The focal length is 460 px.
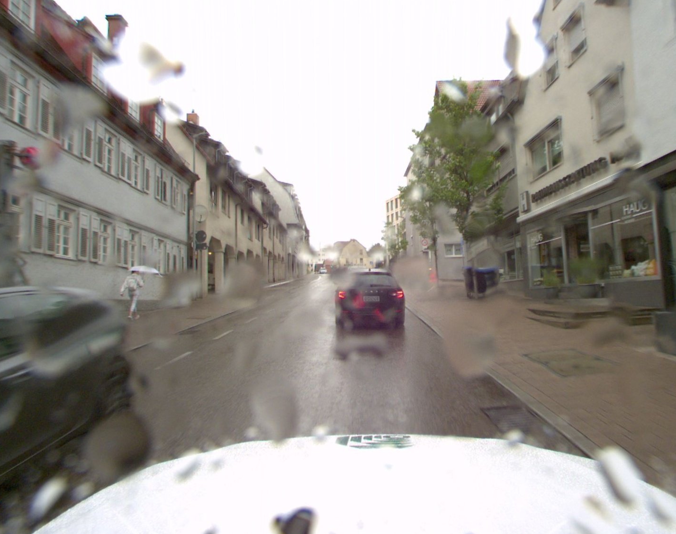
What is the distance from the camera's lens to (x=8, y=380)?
3174 millimetres

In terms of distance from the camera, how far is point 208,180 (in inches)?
1040

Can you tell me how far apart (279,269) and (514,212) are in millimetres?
41591

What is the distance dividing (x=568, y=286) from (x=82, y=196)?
14.9 meters

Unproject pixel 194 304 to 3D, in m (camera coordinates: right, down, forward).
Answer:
(-6.21, 1.61, 20.60)

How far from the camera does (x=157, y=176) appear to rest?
19.1m

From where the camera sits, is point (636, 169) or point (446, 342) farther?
point (446, 342)

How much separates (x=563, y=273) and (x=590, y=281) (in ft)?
9.37

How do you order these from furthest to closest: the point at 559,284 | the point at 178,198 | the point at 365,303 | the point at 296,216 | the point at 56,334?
the point at 296,216
the point at 178,198
the point at 559,284
the point at 365,303
the point at 56,334

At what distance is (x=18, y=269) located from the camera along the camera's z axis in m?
7.01

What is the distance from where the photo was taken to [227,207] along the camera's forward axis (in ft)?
101

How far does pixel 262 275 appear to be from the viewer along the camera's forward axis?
143ft

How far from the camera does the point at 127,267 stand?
1640 cm

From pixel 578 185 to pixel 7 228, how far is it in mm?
13762

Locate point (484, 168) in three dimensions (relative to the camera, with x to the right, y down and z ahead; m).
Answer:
(5.81, -3.84, 17.67)

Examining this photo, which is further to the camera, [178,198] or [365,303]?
[178,198]

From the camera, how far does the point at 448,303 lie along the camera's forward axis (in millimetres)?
16380

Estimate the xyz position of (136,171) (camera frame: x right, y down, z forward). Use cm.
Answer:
(-748, -353, 1761)

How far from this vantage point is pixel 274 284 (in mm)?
45689

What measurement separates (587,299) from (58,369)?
488 inches

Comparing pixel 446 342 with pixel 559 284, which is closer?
pixel 446 342

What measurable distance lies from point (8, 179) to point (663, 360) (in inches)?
378

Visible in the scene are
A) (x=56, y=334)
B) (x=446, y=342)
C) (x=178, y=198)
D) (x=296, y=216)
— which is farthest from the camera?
(x=296, y=216)
